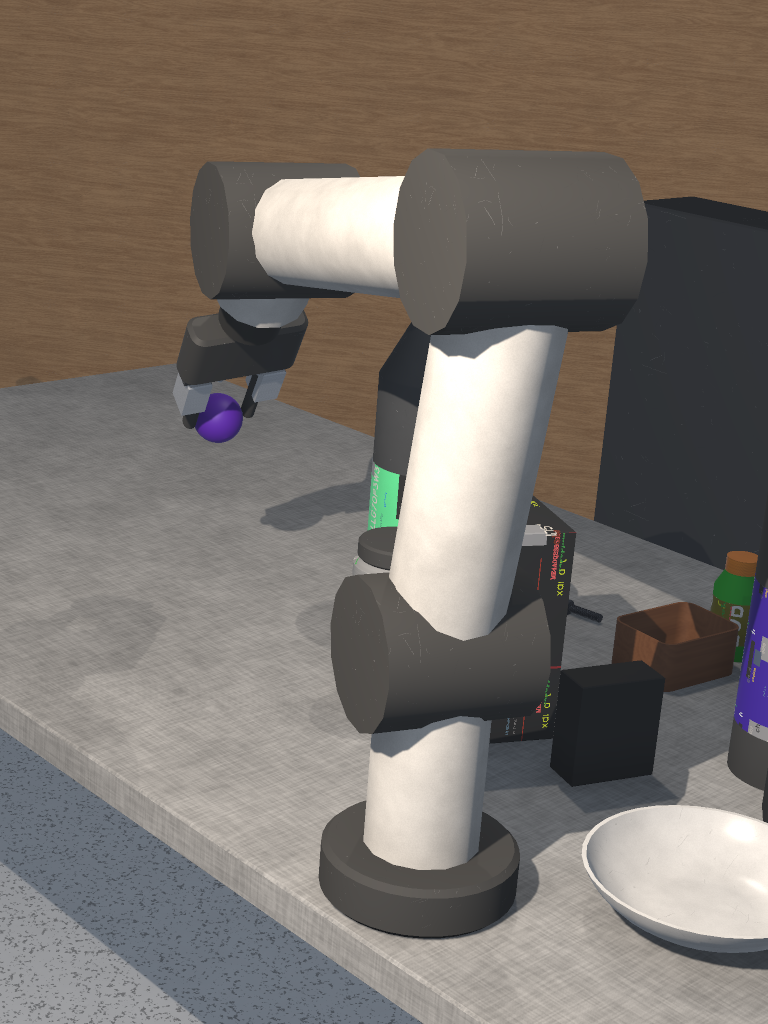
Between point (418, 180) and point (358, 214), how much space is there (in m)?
0.126

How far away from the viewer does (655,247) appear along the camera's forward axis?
332.0 cm

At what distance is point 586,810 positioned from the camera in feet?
4.158

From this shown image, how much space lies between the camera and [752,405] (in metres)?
3.219

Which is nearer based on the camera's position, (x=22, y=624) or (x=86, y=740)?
(x=86, y=740)

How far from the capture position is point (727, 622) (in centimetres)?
152.1

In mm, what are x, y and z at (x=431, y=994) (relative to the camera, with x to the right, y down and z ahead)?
(28, 288, 1047)

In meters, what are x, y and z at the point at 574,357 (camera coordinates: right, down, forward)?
(0.433, -0.351, 3.982)

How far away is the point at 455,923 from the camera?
42.93 inches

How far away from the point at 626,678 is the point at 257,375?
405 mm

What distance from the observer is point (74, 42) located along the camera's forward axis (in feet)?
12.868

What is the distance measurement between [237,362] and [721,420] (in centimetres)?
201.4

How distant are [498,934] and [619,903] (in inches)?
3.15

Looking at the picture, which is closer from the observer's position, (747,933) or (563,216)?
(563,216)

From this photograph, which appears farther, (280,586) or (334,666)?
(280,586)

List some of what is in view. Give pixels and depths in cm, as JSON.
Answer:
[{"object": "ball", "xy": [220, 419], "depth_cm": 148.3}, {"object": "tray", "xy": [682, 657], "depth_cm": 147.1}]

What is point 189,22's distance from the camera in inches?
152.42

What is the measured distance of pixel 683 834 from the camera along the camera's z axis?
120.3cm
